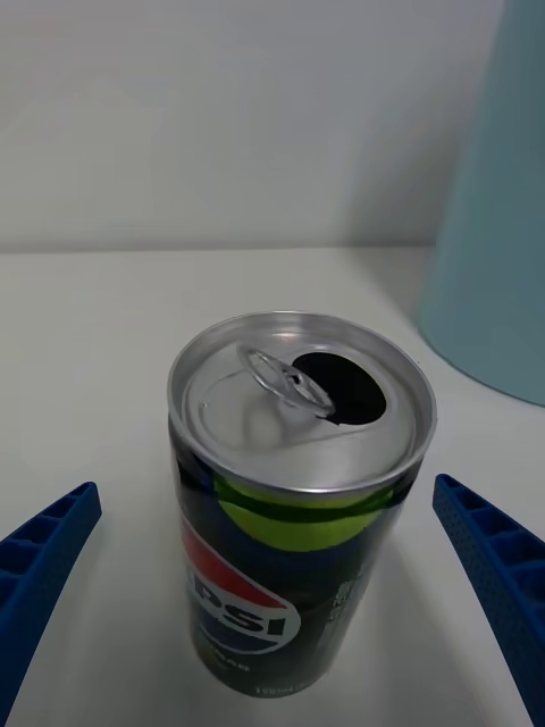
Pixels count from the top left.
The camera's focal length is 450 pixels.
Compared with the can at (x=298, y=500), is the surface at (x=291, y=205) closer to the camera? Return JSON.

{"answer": false}

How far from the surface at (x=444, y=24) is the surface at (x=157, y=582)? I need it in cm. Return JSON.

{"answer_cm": 38.0}

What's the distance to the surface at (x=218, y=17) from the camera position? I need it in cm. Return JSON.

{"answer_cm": 28.3}

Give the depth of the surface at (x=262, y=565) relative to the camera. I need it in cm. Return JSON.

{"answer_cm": 8.2}

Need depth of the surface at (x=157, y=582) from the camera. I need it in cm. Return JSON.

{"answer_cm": 15.7}

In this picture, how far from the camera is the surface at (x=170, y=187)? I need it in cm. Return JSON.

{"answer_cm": 34.2}

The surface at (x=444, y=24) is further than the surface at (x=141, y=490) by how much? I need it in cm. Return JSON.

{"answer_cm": 11.7}

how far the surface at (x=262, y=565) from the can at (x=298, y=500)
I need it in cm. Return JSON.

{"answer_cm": 2.1}

